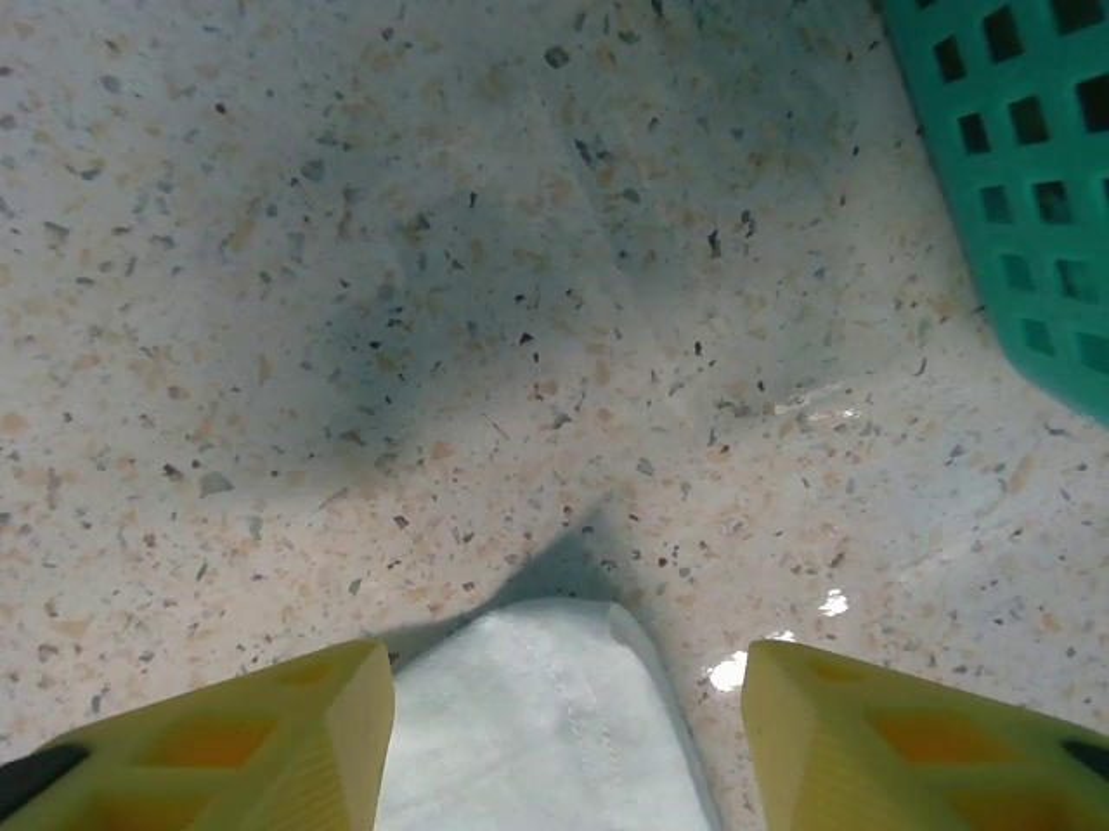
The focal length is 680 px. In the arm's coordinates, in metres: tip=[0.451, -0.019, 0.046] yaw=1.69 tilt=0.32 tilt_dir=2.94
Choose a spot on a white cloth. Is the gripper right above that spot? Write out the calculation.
White cloth: pixel (541, 722)
Going straight down, the gripper lands at: (548, 588)
Error right in the image ≈ -0.001 m
Error up in the image ≈ -0.028 m
Image right, in the arm's axes = (cos(yaw), sin(yaw)) = (cos(1.69), sin(1.69)) = (-0.119, 0.993)
Image up, in the arm's axes = (-sin(yaw), cos(yaw)) = (-0.993, -0.119)
Move = error right * image right + error up * image up = -0.001 * (-0.119, 0.993) + (-0.028) * (-0.993, -0.119) = (0.028, 0.002) m
Goal = tip + move = (0.451, -0.019) + (0.028, 0.002) = (0.479, -0.017) m
Length of the move = sqrt(0.028^2 + 0.002^2) = 0.028 m
Lined up (within 0.02 m)? 0.028 >= 0.02, so no
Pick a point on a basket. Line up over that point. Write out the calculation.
Basket: pixel (1007, 78)
Going straight down, the gripper lands at: (548, 588)
Error right in the image ≈ 0.056 m
Error up in the image ≈ 0.077 m
Image right, in the arm's axes = (cos(yaw), sin(yaw)) = (cos(1.69), sin(1.69)) = (-0.119, 0.993)
Image up, in the arm's axes = (-sin(yaw), cos(yaw)) = (-0.993, -0.119)
Move = error right * image right + error up * image up = 0.056 * (-0.119, 0.993) + 0.077 * (-0.993, -0.119) = (-0.083, 0.046) m
Goal = tip + move = (0.451, -0.019) + (-0.083, 0.046) = (0.368, 0.027) m
Length of the move = sqrt((-0.083)^2 + 0.046^2) = 0.095 m
Lined up before the move (within 0.02 m)? 0.095 >= 0.02, so no
